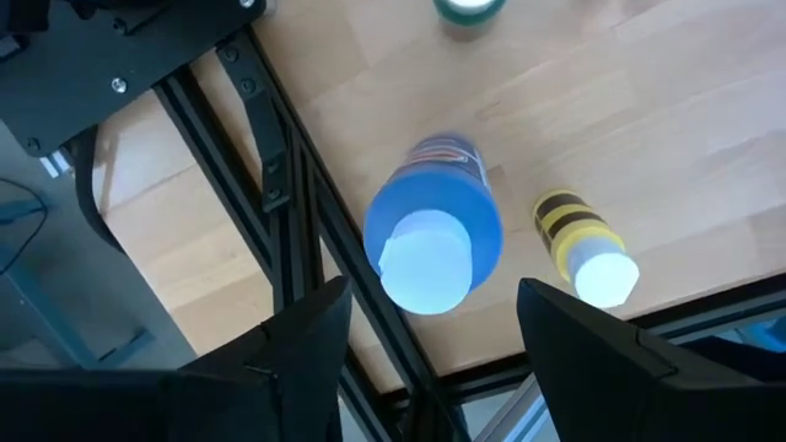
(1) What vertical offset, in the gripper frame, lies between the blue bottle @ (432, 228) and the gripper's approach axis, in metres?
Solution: 0.012 m up
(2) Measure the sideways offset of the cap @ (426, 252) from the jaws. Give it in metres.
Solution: 0.001 m left
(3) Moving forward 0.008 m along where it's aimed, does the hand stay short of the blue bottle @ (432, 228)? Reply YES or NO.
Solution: YES
